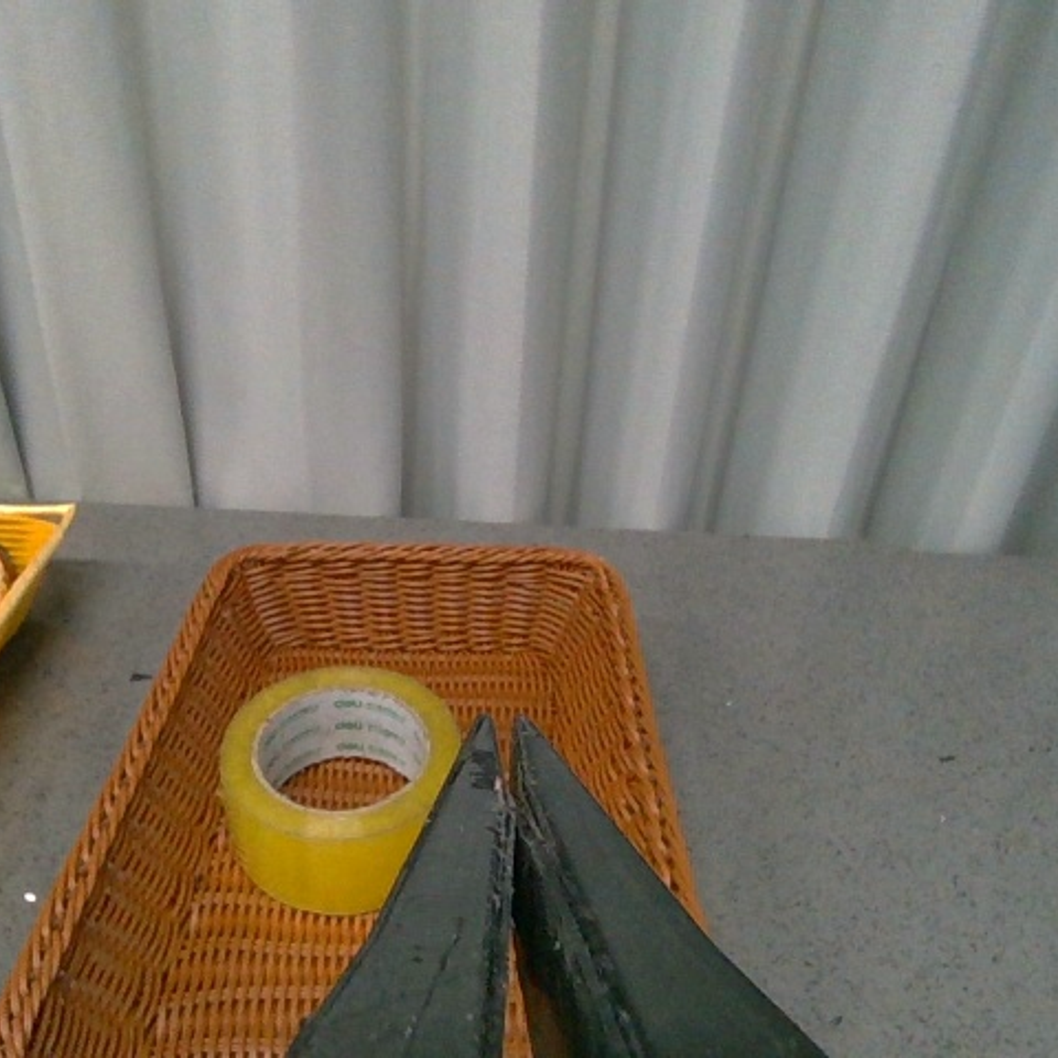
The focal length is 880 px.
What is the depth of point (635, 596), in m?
0.61
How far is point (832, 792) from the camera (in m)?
0.45
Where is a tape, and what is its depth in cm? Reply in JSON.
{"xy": [320, 860], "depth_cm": 35.4}
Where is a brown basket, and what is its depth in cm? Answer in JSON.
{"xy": [157, 953], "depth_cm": 35.7}
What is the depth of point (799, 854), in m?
0.42
